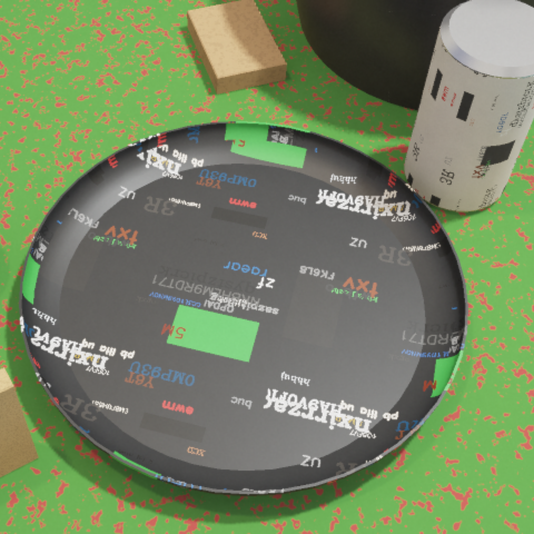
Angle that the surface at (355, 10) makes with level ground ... 83 degrees
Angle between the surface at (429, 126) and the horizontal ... 90 degrees
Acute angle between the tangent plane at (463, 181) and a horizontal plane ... 90 degrees
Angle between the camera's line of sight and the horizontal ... 54 degrees
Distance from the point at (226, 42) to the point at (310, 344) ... 24.9 cm
